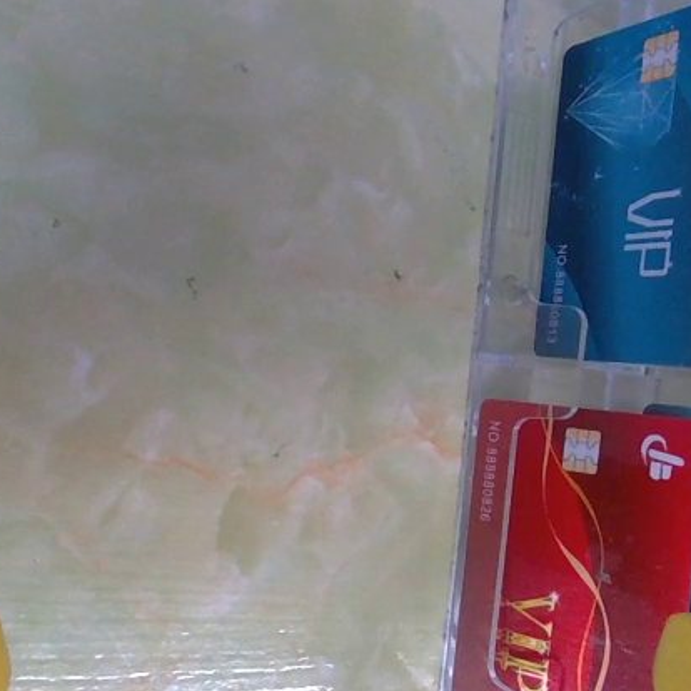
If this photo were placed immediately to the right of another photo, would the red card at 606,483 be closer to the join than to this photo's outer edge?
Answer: no
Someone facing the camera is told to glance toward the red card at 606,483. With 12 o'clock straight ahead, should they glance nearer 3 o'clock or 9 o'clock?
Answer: 9 o'clock
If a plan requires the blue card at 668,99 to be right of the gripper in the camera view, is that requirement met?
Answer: yes
